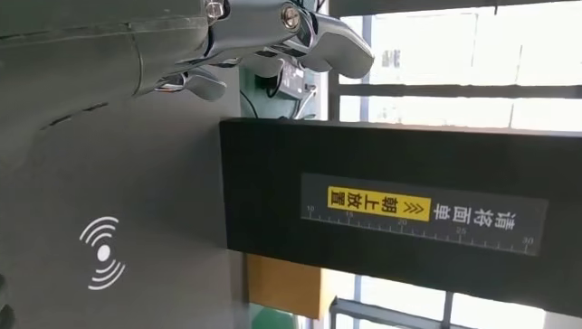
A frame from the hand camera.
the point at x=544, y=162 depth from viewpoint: 12in
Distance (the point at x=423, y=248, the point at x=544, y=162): 5in
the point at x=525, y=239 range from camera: 13in
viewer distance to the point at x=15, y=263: 8in
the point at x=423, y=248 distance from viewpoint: 14in
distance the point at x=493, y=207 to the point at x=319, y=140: 6in
